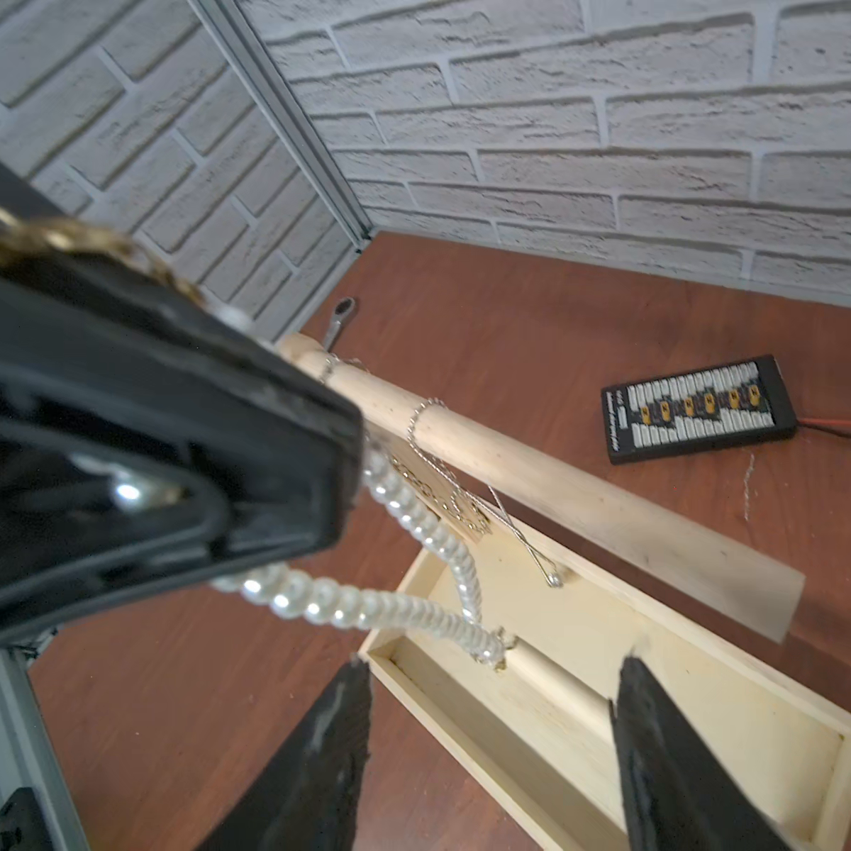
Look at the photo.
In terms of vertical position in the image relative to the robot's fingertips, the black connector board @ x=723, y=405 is further up.
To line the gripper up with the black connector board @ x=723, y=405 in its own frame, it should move 18.5cm to the right and 7.8cm down.
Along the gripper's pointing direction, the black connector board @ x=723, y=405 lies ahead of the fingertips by 29.2cm.
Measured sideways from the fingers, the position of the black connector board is 18.5cm to the right.
